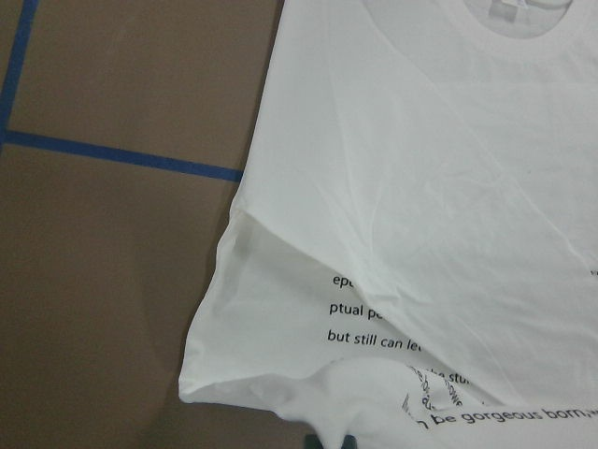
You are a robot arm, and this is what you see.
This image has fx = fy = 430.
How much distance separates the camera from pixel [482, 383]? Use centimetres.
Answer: about 37.7 cm
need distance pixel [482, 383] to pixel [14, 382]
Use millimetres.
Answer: about 369 mm
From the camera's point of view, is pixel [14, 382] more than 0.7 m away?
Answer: no
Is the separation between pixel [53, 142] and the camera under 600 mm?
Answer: yes
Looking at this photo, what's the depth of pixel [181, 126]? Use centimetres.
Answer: about 35.4 cm
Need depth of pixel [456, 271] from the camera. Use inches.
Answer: about 15.2 in
